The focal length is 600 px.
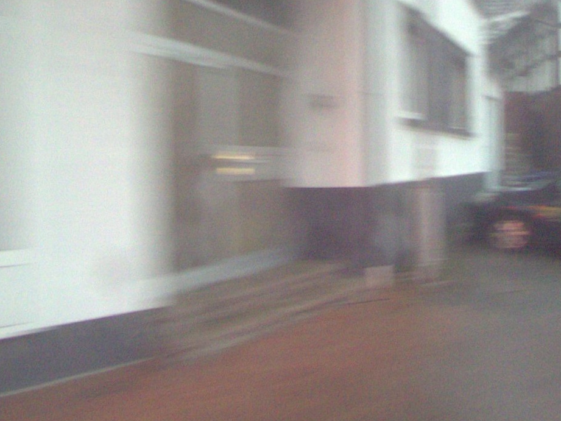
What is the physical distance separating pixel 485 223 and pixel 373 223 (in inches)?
122

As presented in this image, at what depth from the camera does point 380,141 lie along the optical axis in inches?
269

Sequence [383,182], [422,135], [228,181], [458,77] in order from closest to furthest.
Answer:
[228,181]
[383,182]
[422,135]
[458,77]

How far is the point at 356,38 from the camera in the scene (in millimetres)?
6314

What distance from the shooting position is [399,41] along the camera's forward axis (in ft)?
24.1

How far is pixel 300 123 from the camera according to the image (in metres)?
6.72

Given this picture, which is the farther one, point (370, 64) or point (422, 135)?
point (422, 135)

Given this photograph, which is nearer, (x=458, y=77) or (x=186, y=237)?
(x=186, y=237)

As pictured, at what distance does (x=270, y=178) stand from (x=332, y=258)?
1.08m

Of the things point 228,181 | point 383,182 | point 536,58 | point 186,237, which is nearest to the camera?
point 186,237

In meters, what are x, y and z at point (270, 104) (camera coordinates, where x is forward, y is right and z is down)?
(6.56, -0.10, -1.12)

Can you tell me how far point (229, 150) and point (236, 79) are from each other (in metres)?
1.26

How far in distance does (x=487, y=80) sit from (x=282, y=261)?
904cm

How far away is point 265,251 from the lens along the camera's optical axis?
6.22 m

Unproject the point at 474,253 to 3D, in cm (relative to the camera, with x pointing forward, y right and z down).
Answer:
(828, 269, 57)

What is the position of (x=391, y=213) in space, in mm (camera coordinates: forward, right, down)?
(7051, 1314, 36)

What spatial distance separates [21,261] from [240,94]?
2627 mm

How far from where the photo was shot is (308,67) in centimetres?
662

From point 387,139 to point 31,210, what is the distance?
4279 mm

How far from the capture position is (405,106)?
323 inches

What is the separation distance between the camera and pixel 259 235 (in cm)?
636

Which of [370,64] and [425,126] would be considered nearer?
[370,64]

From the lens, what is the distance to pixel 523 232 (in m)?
8.47
